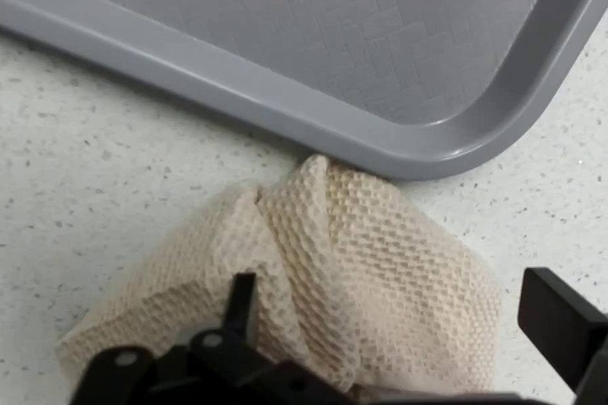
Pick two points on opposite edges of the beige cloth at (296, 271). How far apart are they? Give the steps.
True span: about 16.4 cm
Opposite edges: (141, 264), (495, 281)
Span in the image = sqrt((495 - 141)^2 + (281 - 264)^2) = 354 px
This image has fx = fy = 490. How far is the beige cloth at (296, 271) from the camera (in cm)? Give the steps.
Depth = focal length * true span / span in the image = 490 * 16.4 / 354 = 22.7 cm
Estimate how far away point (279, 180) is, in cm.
22.2
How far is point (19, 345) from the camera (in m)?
0.24
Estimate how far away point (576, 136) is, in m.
0.23
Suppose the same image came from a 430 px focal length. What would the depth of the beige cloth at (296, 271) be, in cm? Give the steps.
Depth = focal length * true span / span in the image = 430 * 16.4 / 354 = 19.9 cm
